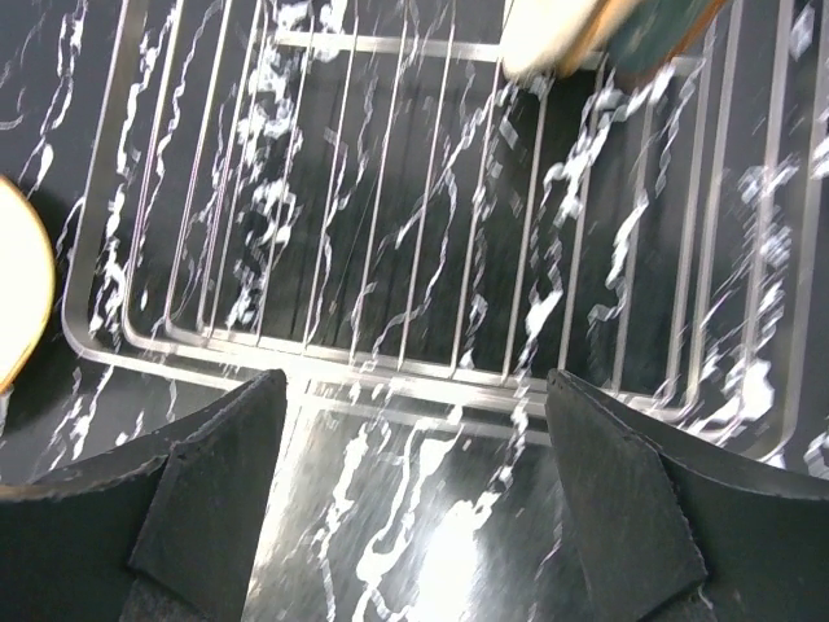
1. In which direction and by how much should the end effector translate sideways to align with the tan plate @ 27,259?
26.8 cm to the left
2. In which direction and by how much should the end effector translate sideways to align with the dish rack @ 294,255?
8.0 cm to the left
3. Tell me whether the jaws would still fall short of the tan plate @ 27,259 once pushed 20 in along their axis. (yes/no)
no
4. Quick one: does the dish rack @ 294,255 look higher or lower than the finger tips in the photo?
higher
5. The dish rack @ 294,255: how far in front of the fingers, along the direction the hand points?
16.5 cm
